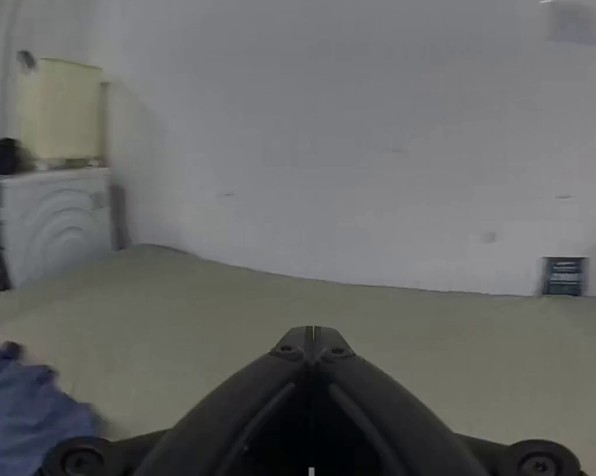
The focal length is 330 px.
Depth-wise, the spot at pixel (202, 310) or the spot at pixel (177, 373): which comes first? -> Closer: the spot at pixel (177, 373)
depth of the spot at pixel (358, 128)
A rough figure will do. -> I'd estimate 1.05 m.
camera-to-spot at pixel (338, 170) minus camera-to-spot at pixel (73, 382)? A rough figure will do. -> The spot at pixel (338, 170) is farther by 0.59 m.
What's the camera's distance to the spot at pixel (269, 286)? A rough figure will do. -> Estimated at 1.06 m.
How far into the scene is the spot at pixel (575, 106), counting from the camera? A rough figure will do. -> Roughly 0.77 m from the viewpoint.
